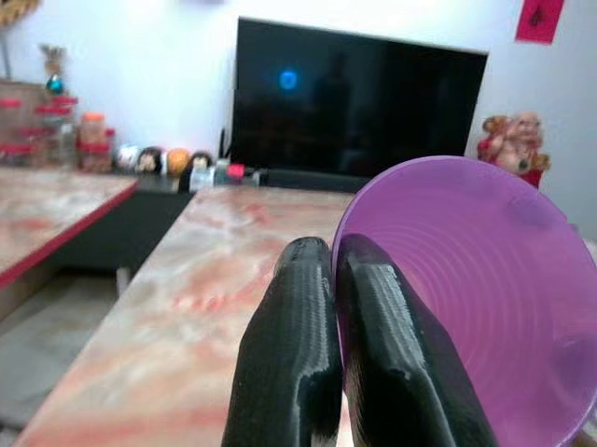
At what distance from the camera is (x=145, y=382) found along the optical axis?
279 mm

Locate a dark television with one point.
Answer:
[354,102]

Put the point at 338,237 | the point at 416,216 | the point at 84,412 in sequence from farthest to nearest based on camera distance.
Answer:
the point at 84,412 > the point at 416,216 > the point at 338,237

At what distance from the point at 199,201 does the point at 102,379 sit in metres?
0.529

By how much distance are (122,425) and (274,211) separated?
54.1cm

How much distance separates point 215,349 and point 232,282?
0.415ft

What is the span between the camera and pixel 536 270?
0.368 ft

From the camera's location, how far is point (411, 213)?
12.5 centimetres

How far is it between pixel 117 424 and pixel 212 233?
0.373 m

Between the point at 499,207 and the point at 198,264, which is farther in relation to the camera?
the point at 198,264

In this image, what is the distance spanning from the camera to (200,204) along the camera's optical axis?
29.65 inches

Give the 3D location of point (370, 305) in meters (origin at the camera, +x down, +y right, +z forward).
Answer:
(0.014, 0.012, 0.066)

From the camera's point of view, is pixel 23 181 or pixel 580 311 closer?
pixel 580 311

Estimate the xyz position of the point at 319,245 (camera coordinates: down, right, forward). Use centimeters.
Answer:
(0.5, 0.4, 8.8)

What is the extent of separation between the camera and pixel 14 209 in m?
0.604

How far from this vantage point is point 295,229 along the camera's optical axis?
65.1cm

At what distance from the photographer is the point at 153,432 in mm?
239

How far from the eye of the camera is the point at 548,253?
0.109 m
